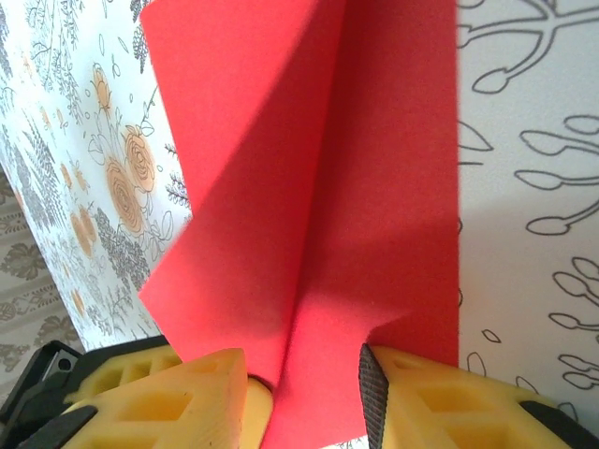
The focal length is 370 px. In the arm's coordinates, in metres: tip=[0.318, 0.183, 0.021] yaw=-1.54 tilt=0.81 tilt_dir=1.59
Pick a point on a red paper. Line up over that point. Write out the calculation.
Red paper: at (275, 285)
Spot straight below the gripper: (334, 342)
Gap right in the image ≈ -0.019 m
Gap up in the image ≈ 0.013 m
Image right, in the arm's axes = (cos(yaw), sin(yaw)) = (cos(-1.54), sin(-1.54)) = (0.031, -1.000)
Image up, in the arm's axes = (-sin(yaw), cos(yaw)) = (1.000, 0.031)
Move = gap right * image right + gap up * image up = -0.019 * (0.031, -1.000) + 0.013 * (1.000, 0.031) = (0.012, 0.019) m
Goal = tip + move = (0.318, 0.183) + (0.012, 0.019) = (0.330, 0.202) m
Length of the move = sqrt(0.012^2 + 0.019^2) = 0.022 m
Lined up before the move (within 0.02 m)? 0.022 >= 0.02, so no
